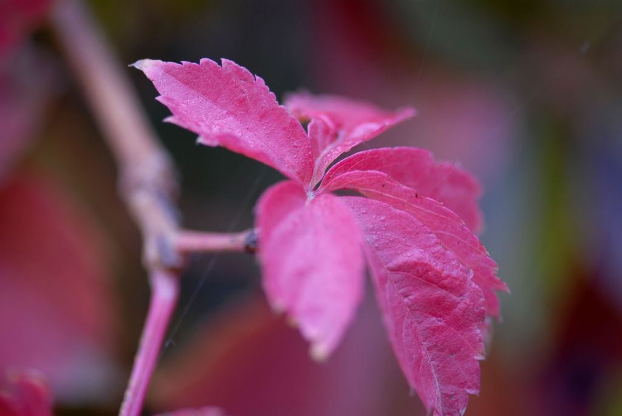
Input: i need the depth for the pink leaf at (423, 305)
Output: about 0.175 m
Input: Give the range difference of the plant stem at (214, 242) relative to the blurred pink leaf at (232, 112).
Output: about 0.030 m
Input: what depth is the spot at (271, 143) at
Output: about 0.178 m
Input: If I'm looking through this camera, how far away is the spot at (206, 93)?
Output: about 0.178 m
